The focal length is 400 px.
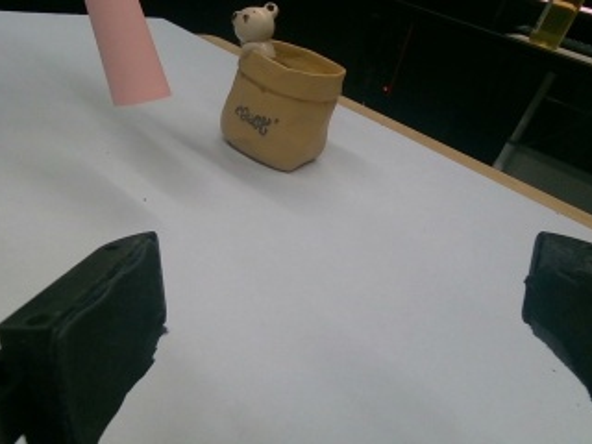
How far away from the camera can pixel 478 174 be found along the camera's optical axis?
0.399 m

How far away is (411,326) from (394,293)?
24mm

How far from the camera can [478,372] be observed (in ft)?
0.621

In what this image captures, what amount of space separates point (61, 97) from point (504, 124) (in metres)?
1.567

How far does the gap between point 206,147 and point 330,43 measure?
4.983ft

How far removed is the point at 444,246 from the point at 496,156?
149.2 cm

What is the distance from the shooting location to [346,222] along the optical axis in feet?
0.892

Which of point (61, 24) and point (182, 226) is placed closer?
point (182, 226)

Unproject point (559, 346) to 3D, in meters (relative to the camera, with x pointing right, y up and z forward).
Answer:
(0.051, -0.024, 0.075)

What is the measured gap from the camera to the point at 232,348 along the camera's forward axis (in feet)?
0.562

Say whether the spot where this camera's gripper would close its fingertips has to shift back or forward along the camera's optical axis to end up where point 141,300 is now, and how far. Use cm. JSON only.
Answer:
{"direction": "back", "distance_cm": 3.2}

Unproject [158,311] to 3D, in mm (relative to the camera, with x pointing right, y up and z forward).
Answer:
(-29, -19, 87)

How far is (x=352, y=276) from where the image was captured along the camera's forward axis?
227 mm

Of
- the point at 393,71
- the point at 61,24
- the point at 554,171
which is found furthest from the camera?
the point at 393,71

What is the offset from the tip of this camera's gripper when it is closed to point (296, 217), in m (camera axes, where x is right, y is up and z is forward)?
(-0.012, 0.010, 0.152)

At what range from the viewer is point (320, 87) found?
0.277m

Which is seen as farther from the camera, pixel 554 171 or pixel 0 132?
pixel 554 171

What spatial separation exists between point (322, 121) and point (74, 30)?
0.361m

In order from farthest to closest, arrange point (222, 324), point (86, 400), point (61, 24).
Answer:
point (61, 24) → point (222, 324) → point (86, 400)

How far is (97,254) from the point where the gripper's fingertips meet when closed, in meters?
0.061

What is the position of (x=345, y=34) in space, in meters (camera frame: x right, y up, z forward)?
(0.205, 0.781, 1.659)

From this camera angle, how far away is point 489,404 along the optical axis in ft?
0.576

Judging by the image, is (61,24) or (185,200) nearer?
(185,200)

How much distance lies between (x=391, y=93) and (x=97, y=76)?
5.456 feet

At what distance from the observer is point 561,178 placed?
1492 mm

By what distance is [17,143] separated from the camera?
26.3cm

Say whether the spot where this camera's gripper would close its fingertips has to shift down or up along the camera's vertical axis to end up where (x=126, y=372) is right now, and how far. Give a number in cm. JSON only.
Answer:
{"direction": "down", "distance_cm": 2.1}
